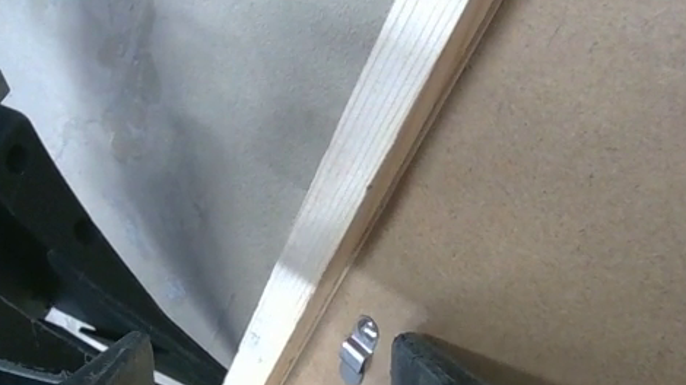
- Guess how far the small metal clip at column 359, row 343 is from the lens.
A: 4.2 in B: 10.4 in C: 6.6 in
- C: 6.6 in
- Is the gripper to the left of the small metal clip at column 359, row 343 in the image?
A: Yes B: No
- A: Yes
